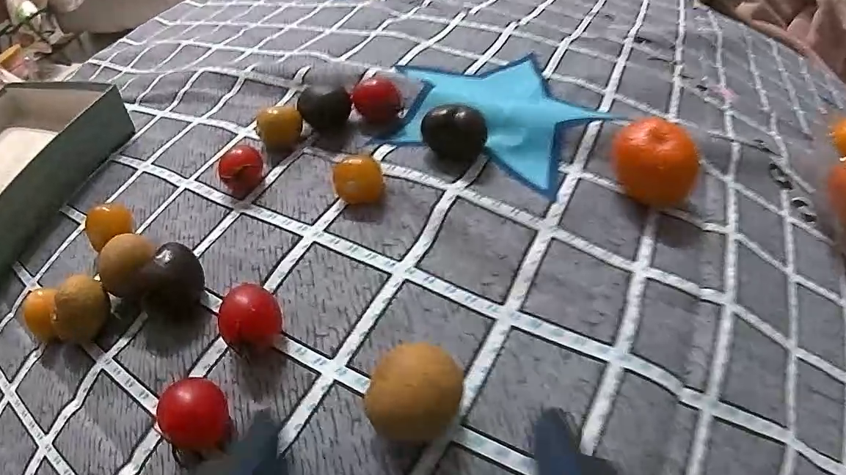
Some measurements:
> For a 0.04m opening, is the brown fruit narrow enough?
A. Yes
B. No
A
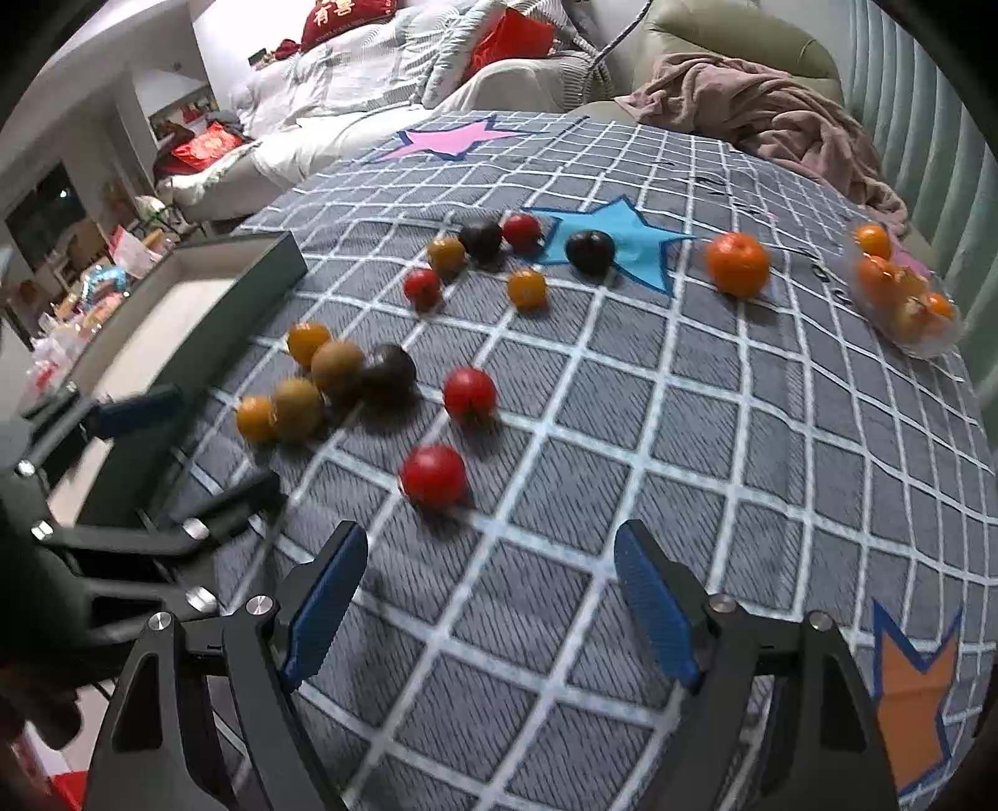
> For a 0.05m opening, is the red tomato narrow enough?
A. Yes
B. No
A
